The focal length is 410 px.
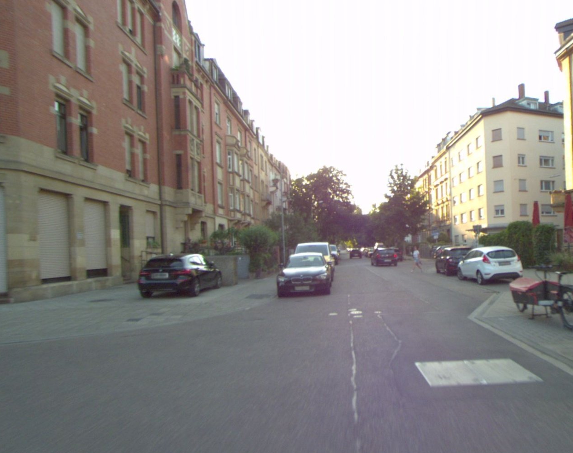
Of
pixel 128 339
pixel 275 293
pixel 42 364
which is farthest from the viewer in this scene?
pixel 275 293

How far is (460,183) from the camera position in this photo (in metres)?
54.3

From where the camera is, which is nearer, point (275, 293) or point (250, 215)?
point (275, 293)

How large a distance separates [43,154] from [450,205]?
5465cm

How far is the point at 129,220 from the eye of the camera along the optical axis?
2223 cm

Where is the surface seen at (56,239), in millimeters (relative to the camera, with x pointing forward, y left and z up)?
(16992, 8077, -530)

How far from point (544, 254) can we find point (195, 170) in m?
21.0

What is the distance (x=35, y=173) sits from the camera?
15705mm

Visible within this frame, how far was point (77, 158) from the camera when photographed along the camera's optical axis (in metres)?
18.2

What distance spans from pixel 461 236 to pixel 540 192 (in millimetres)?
13481

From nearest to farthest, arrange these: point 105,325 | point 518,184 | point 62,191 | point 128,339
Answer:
1. point 128,339
2. point 105,325
3. point 62,191
4. point 518,184

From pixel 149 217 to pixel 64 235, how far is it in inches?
280

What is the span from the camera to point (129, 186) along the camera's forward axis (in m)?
22.0

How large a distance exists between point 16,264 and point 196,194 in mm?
13589

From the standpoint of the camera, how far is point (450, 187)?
5938cm

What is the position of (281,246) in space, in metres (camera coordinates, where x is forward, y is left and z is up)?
(29.43, 0.00, -1.47)

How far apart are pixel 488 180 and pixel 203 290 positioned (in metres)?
38.9

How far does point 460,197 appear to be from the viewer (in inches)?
2141

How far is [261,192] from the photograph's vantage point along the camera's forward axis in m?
55.3

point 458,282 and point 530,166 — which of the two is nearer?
point 458,282

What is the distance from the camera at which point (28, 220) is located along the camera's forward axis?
15.4m

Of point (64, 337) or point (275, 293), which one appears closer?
point (64, 337)

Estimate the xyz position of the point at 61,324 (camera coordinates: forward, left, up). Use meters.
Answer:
(11.39, 5.36, -2.47)
